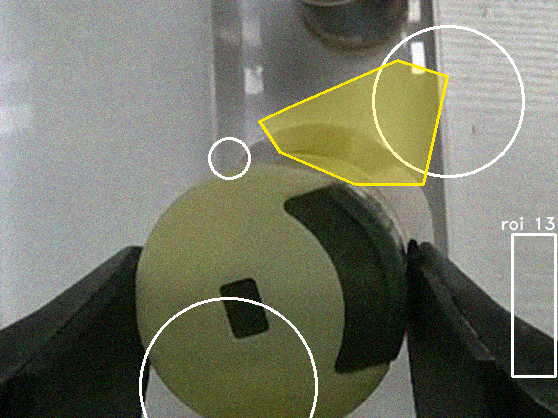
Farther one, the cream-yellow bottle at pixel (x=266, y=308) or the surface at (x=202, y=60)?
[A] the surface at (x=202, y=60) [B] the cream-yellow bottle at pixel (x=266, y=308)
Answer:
[A]
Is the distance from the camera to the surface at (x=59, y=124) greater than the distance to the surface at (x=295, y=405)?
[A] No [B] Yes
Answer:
[B]
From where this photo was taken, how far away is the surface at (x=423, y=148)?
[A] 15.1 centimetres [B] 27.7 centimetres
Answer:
[B]
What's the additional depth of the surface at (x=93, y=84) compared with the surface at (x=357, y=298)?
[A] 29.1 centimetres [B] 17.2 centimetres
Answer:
[B]
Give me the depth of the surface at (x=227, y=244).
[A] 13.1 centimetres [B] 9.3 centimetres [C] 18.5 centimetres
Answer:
[A]
